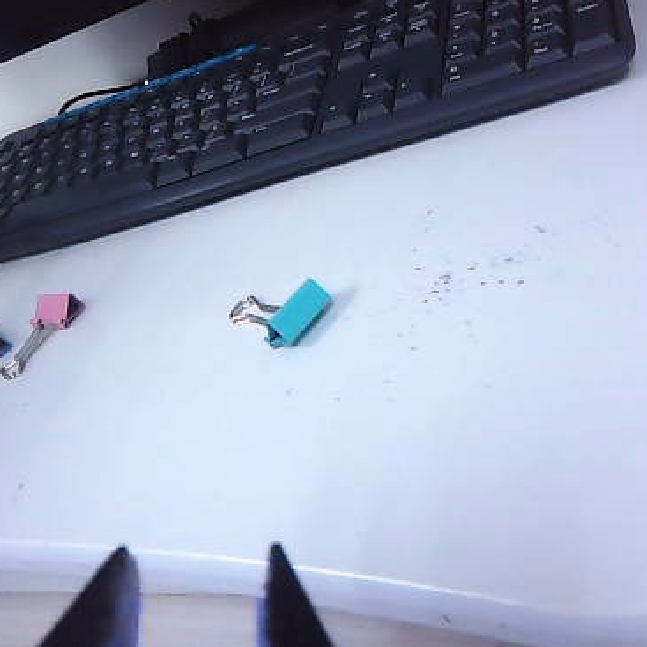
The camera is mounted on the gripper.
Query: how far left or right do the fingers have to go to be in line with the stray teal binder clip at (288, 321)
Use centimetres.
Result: 0.8 to the right
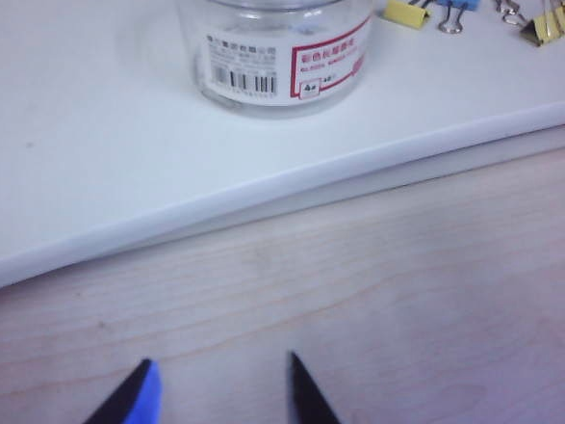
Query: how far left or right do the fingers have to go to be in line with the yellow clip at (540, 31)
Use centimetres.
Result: 17.0 to the right
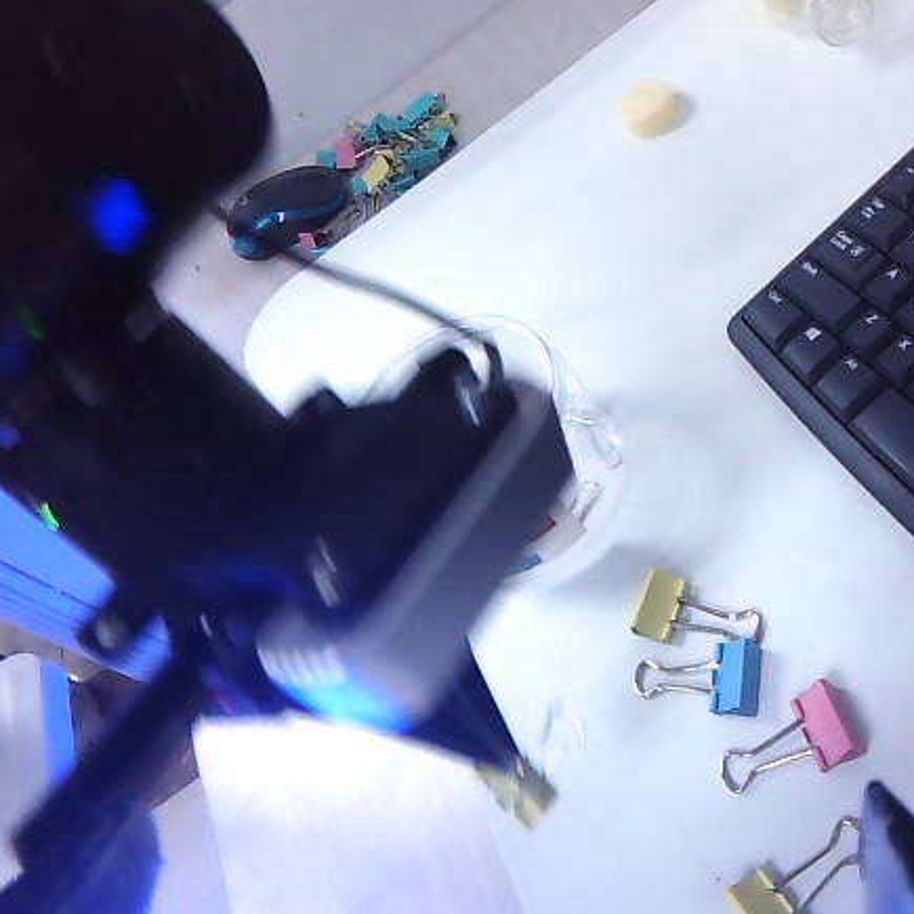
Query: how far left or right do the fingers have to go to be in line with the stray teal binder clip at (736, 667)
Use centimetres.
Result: 5.4 to the right
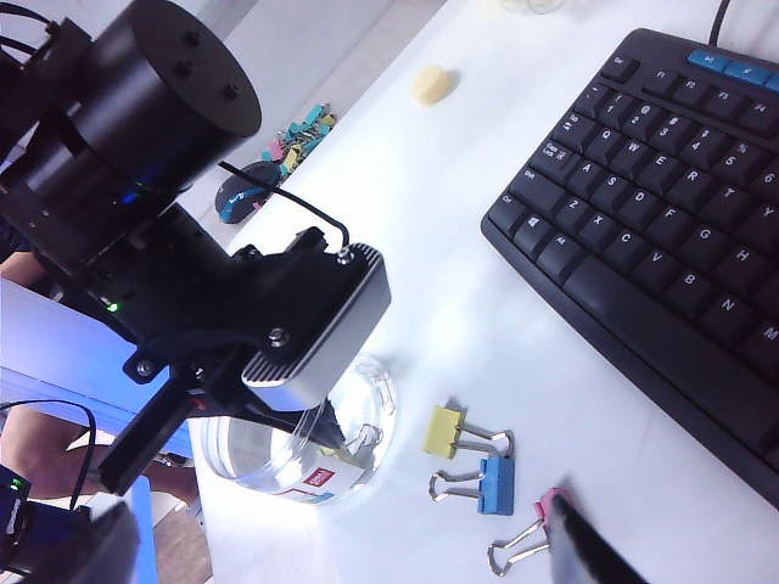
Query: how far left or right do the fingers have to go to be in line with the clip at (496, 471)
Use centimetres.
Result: 5.4 to the right
